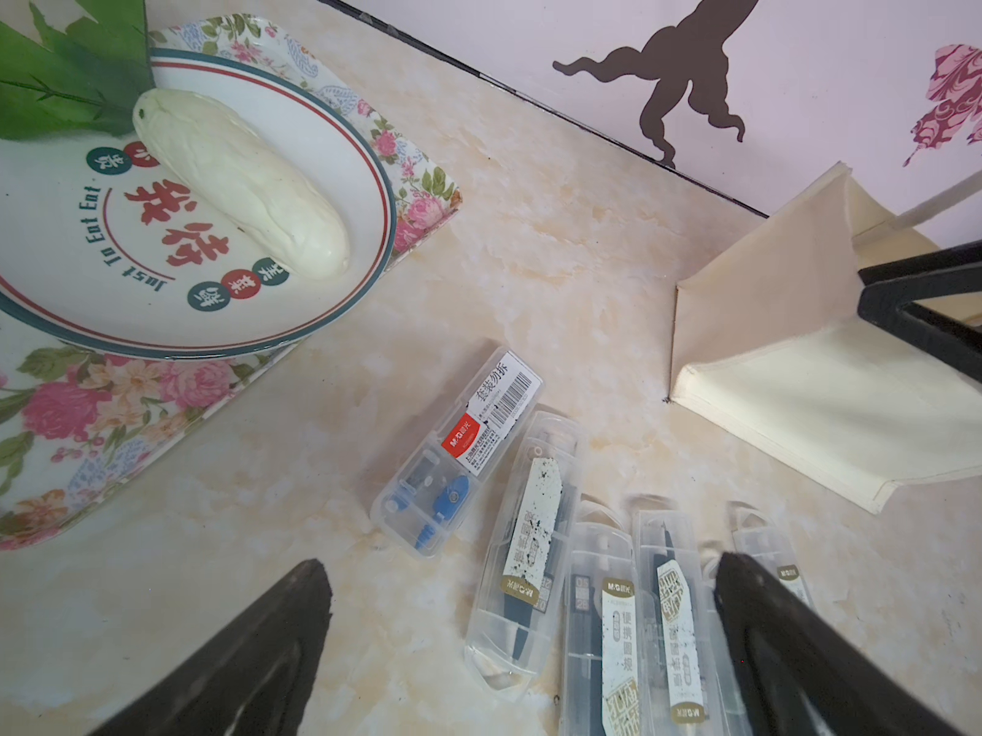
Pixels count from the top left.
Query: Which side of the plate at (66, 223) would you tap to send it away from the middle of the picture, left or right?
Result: right
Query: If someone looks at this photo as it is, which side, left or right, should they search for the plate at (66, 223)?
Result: left
